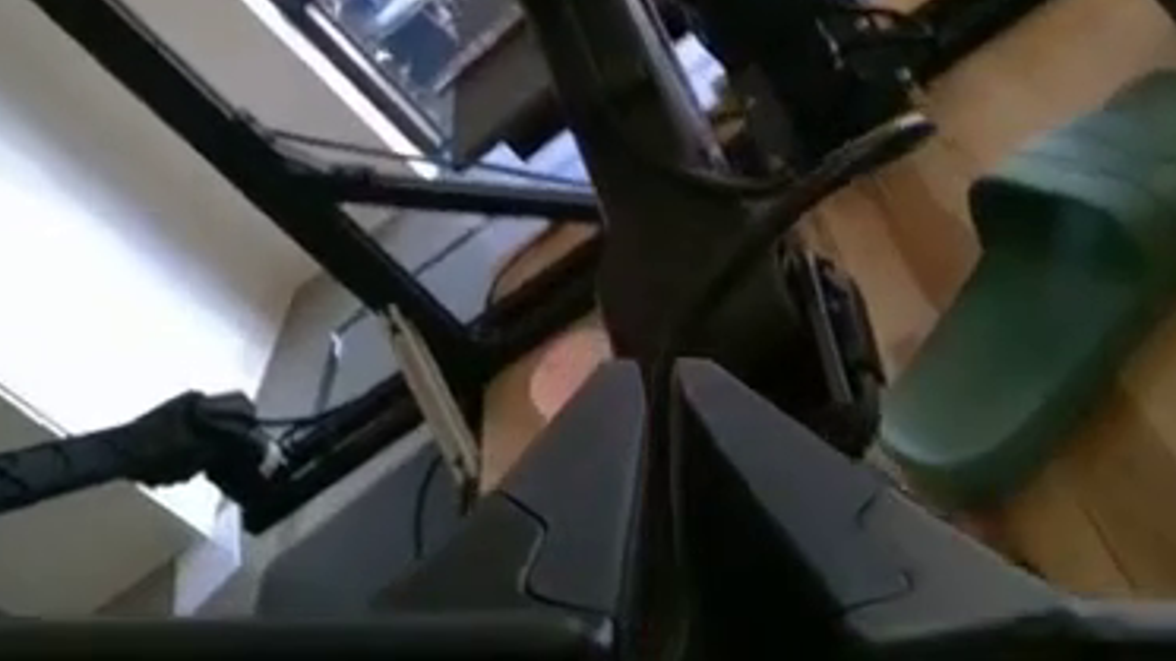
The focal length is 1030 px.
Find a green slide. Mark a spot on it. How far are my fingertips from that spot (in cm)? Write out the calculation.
Where the fingertips would meet: at (666, 403), depth ≈ 10.9 cm
Green slide: at (1111, 210), depth ≈ 46.8 cm
Forward = object depth − fingertip depth = 46.8 − 10.9 = 35.9 cm
Right of the fingertips ≈ 23.9 cm
Down from the fingertips ≈ -2.7 cm
Total distance = √(forward² + right² + down²) = √(35.9² + 23.9² + (-2.7)²) = 43.2 cm
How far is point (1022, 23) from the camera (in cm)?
72.7
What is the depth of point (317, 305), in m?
4.051
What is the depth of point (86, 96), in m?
3.704
